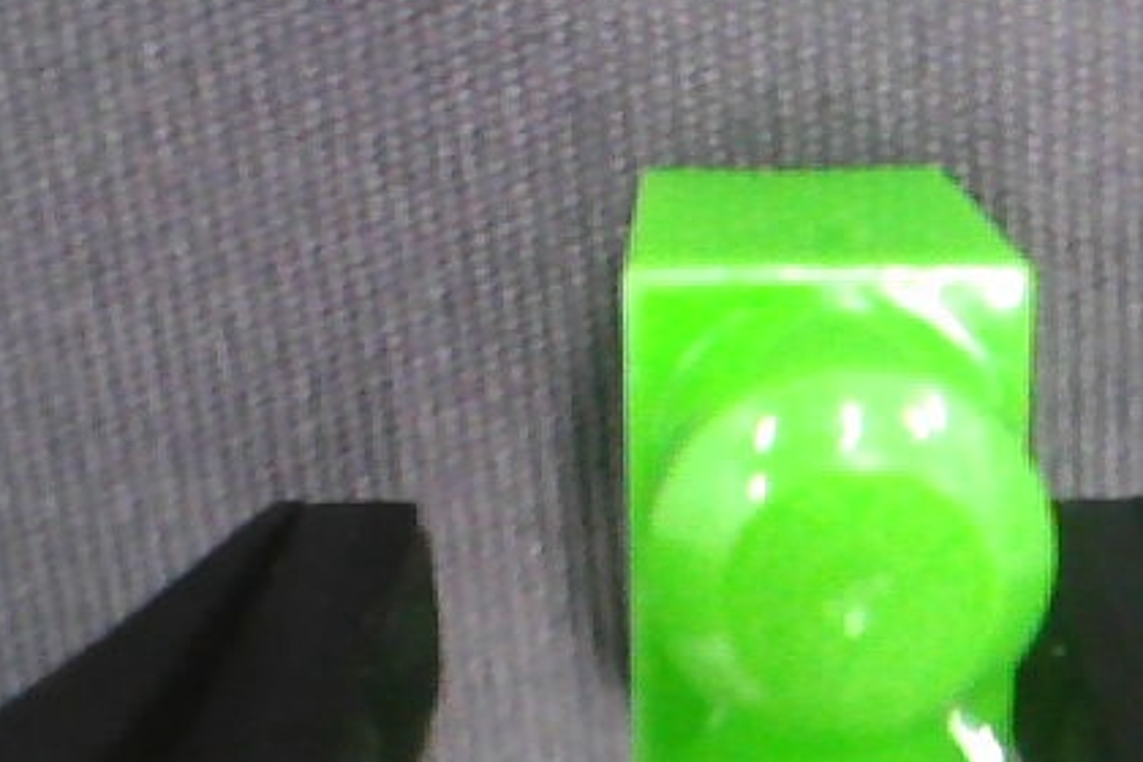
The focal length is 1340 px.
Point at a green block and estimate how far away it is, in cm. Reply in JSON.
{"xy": [839, 521], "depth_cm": 8.5}
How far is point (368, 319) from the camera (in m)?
0.134
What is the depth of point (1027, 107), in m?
0.130
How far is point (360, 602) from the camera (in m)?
0.093
